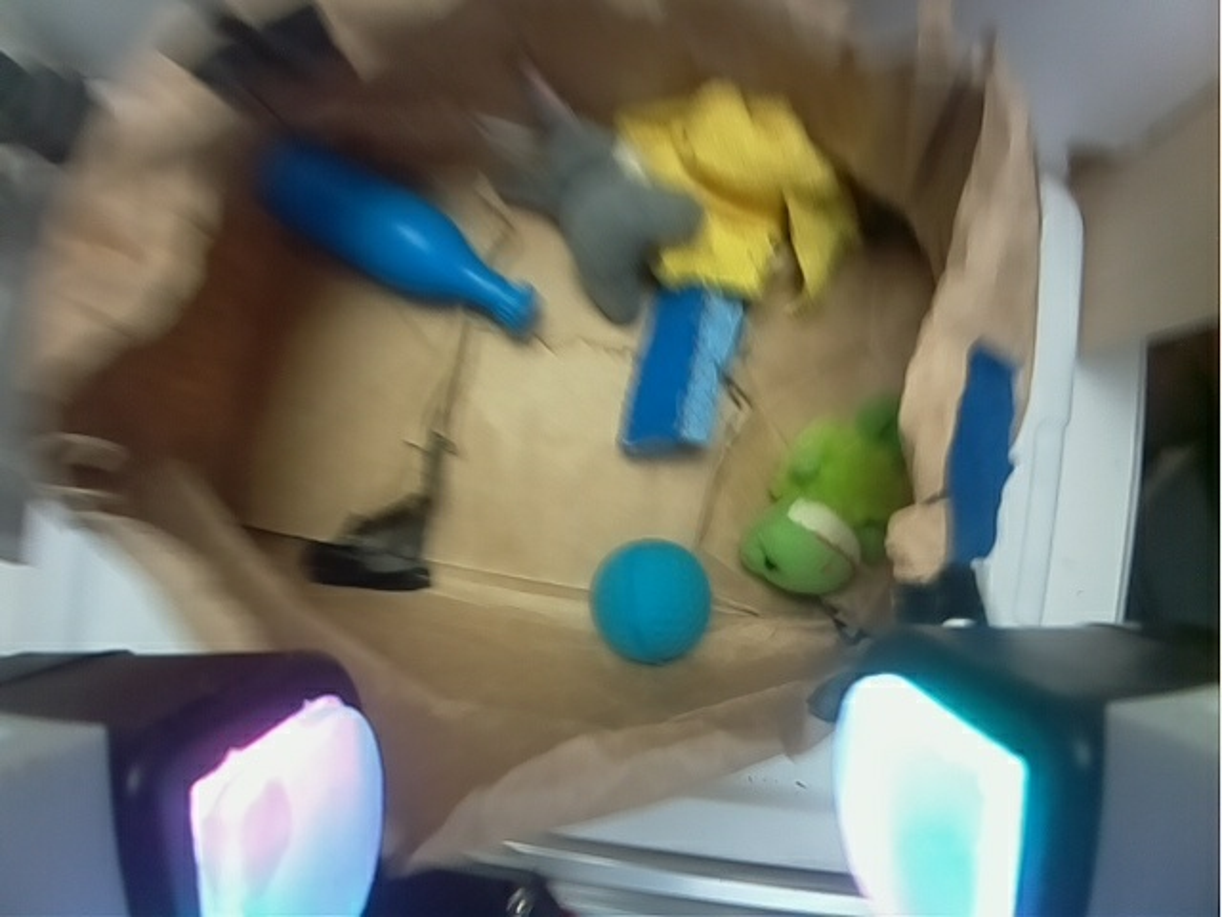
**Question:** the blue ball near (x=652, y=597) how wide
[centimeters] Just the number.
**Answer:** 4.0

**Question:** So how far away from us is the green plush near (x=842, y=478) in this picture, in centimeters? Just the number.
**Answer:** 20.6

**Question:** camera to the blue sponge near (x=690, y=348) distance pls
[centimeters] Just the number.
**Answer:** 21.3

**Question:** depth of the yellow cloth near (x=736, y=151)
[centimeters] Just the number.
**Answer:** 19.3

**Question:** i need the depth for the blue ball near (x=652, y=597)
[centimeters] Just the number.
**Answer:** 19.8

